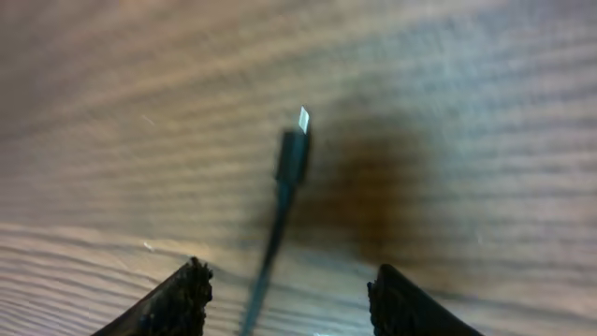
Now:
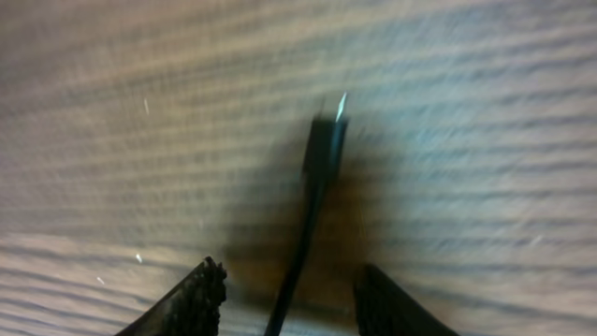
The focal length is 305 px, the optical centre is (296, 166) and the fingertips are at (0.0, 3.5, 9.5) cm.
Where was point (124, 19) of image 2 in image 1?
[131, 42]
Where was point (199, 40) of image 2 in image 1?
[201, 57]
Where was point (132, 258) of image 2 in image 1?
[146, 248]
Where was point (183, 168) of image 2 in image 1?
[187, 173]
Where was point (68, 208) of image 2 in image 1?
[93, 205]
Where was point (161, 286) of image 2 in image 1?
[169, 271]
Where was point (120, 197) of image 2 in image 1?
[134, 197]
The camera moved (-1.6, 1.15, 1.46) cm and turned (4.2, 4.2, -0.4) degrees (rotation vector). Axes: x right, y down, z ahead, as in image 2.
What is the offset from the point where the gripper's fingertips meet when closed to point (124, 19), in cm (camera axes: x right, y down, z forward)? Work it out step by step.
In image 1: (131, 42)
Lens distortion: small
Without the rotation = (131, 42) rotated by (-4.2, -4.2, 0.4) degrees = (107, 61)
Parallax in y = 61 − 19 = 42 px
Pixels from centre = 61 − 166 = -105 px
Depth = (focal length × move down − pixels from centre × move ahead) / parallax = (305 × 1.15 − (-105) × 1.46) / 42 = (350.75 − (-153.3)) / 42 = 504.05 / 42 = 12.0 cm
Right of the camera = (x − centre x) × depth / focal length = (124 − 296) × 12.0 / 305 = -6.8 cm
Down from the camera = (y − centre y) × depth / focal length = (19 − 166) × 12.0 / 305 = -5.8 cm
Offset = (right, down, depth) − fingertips = (-6.8, -5.8, 12.0) − (0.0, 3.5, 9.5) = (-6.8, -9.3, 2.5) cm
Between the fingers? no
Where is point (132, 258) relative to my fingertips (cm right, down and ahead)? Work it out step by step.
In image 1: (146, 248)
Lens distortion: small
Without the rotation = (146, 248) rotated by (-4.2, -4.2, 0.4) degrees = (112, 275)
Parallax in x = 112 − 132 = -20 px
Pixels from centre = 112 − 296 = -184 px
Depth = (focal length × move right − pixels from centre × move ahead) / parallax = (305 × (-1.6) − (-184) × 1.46) / (-20) = (-488 − (-268.64)) / (-20) = -219.36 / (-20) = 11.0 cm
Right of the camera = (x − centre x) × depth / focal length = (132 − 296) × 11.0 / 305 = -5.9 cm
Down from the camera = (y − centre y) × depth / focal length = (258 − 166) × 11.0 / 305 = 3.3 cm
Offset = (right, down, depth) − fingertips = (-5.9, 3.3, 11.0) − (0.0, 3.5, 9.5) = (-5.9, -0.2, 1.5) cm
Between the fingers? no
